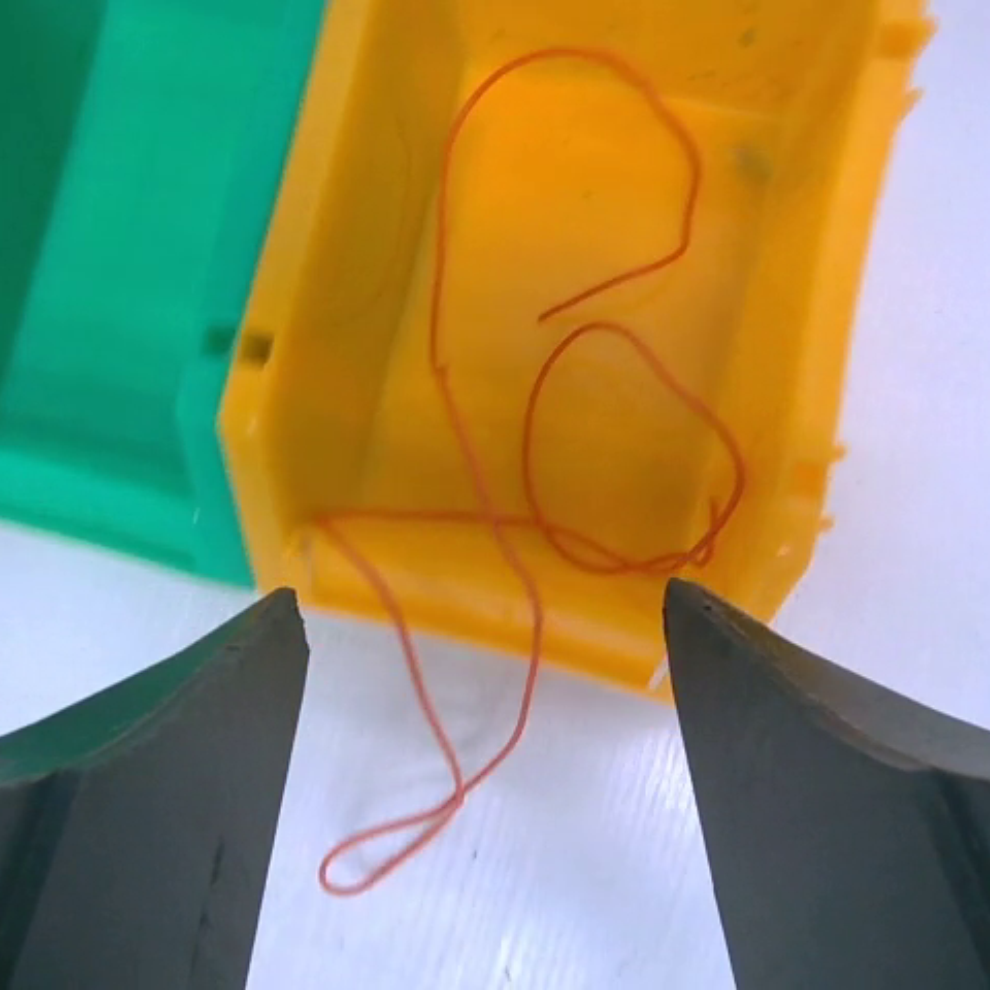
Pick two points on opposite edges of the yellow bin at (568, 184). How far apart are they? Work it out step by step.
Actual size ~ 12.0 cm
Edge pixels: (270, 235), (844, 358)
Apparent size = sqrt((844 - 270)**2 + (358 - 235)**2) = 587 px
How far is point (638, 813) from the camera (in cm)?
22.9
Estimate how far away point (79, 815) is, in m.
0.07
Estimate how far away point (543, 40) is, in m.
0.23
